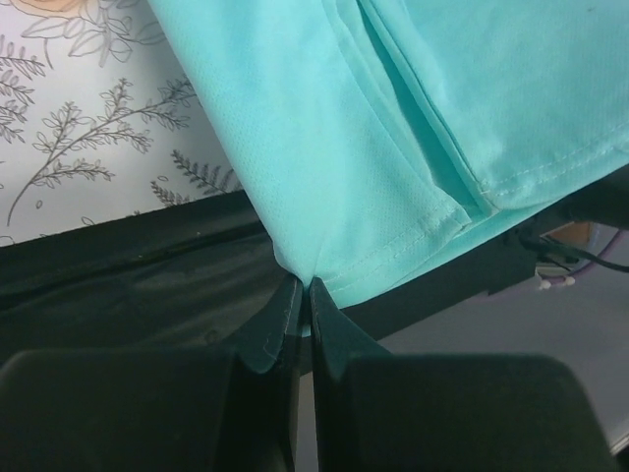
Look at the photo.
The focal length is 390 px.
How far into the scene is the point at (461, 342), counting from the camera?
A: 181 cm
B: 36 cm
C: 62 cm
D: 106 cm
B: 36 cm

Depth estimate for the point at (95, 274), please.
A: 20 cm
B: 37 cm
A: 20 cm

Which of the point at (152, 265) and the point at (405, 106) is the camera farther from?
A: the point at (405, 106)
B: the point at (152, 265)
B: the point at (152, 265)

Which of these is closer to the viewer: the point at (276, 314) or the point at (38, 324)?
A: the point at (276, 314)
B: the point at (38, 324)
A: the point at (276, 314)

